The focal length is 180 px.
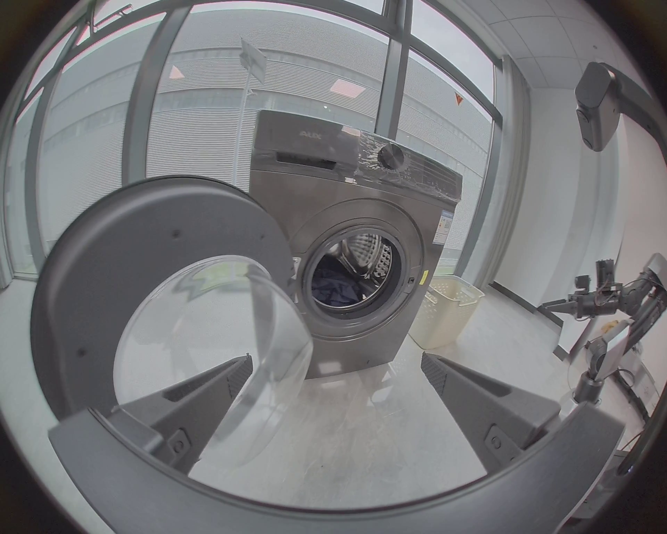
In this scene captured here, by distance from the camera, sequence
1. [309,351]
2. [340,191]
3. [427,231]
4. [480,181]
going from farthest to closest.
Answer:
[480,181] → [427,231] → [340,191] → [309,351]

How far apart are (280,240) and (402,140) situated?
1.231m

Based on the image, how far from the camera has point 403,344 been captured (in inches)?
36.36

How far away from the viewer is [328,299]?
0.654 meters

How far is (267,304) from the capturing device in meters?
0.234

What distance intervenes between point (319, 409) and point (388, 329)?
39.6 centimetres

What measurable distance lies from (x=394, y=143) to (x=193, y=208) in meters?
0.415

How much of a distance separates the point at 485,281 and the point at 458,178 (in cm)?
205.1

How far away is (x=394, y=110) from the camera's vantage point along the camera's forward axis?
2.819 ft

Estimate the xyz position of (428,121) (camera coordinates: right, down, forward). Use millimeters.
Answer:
(713, -1085, 1019)

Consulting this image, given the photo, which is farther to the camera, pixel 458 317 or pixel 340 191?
pixel 458 317

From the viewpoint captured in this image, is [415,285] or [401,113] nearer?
[415,285]

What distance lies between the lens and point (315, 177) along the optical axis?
1.139 ft

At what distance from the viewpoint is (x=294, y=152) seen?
0.305 m

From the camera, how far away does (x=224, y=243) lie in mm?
185

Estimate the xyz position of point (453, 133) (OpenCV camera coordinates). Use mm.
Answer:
(1007, -1119, 1123)

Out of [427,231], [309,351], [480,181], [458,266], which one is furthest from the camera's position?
[458,266]

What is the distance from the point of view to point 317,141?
311mm

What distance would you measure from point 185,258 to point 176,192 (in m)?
0.061

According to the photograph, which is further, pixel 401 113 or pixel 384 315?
pixel 401 113

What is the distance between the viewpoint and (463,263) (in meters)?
1.846

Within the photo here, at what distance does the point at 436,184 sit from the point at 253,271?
1.631ft

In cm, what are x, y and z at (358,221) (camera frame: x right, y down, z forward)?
(6.2, -11.0, 43.1)
